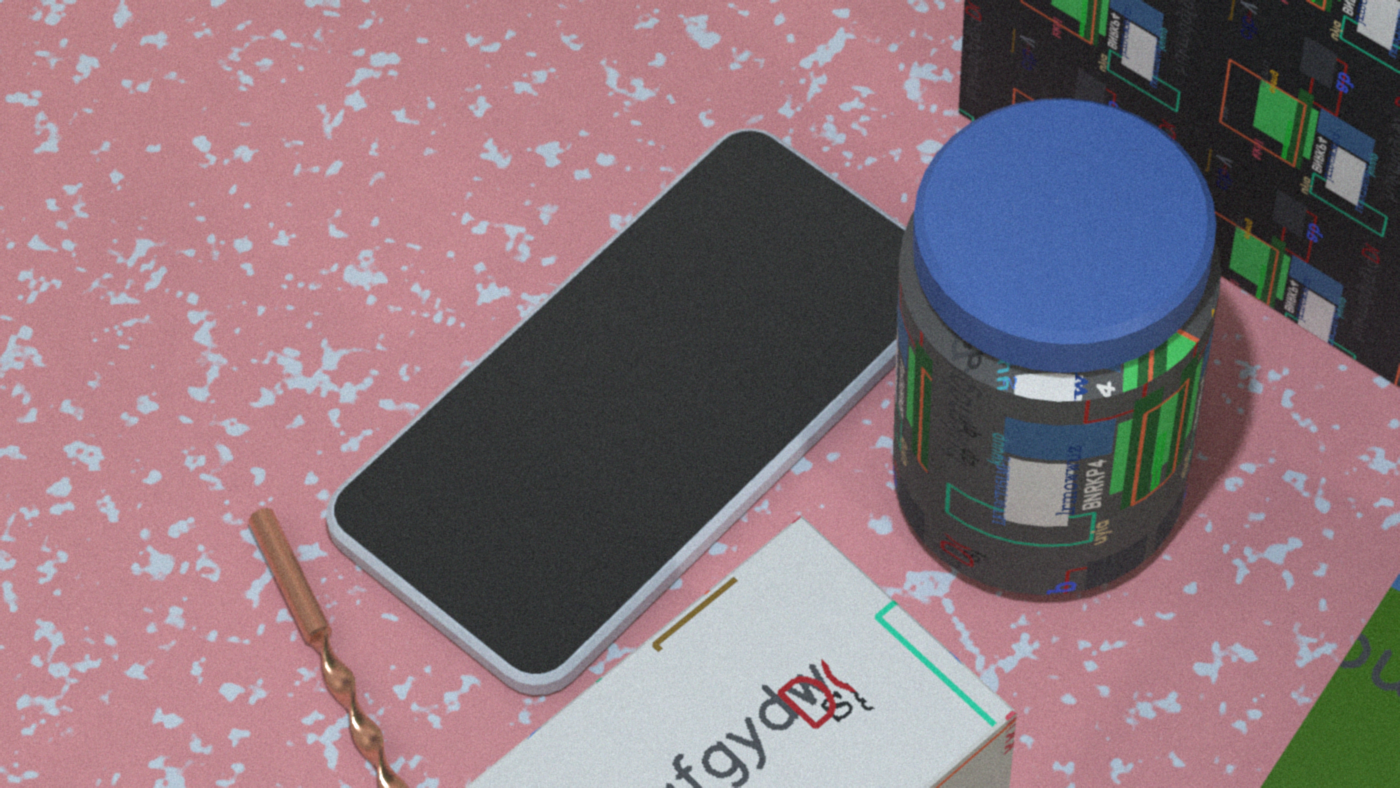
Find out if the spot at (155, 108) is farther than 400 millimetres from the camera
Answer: yep
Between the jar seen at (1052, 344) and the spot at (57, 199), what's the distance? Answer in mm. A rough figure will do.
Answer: 290 millimetres
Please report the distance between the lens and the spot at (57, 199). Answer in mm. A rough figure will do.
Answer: 922 millimetres
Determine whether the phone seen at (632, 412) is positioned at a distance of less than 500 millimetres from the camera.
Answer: nope
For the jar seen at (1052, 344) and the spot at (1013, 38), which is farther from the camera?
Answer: the spot at (1013, 38)
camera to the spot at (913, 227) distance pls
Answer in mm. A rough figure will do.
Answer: 784 millimetres
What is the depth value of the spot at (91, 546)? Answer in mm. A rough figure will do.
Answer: 867 millimetres
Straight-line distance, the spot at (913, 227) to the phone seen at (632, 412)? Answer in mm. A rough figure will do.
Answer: 116 millimetres
